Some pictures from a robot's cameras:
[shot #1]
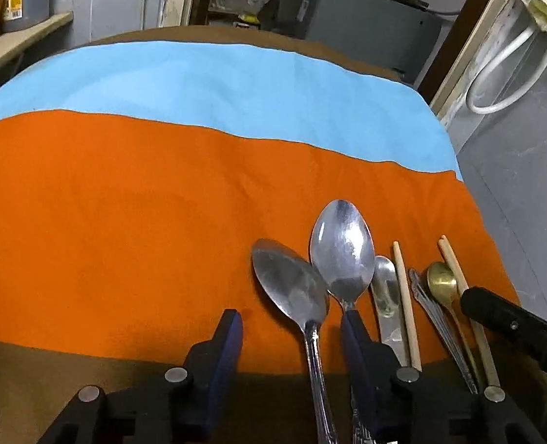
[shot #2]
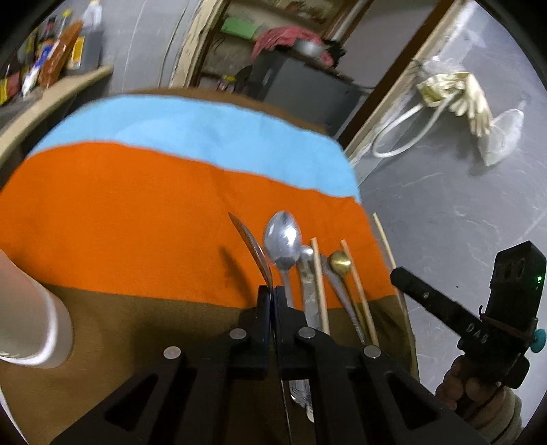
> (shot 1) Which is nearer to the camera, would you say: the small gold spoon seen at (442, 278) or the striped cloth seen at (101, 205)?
the striped cloth
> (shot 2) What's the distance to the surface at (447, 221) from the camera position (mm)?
504 millimetres
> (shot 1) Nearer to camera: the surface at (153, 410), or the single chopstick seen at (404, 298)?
the surface at (153, 410)
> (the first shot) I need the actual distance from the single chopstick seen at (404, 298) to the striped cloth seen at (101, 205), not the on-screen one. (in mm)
169 millimetres
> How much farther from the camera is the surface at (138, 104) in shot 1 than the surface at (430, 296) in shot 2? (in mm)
62 millimetres
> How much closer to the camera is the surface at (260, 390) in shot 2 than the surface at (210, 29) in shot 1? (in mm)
185 millimetres
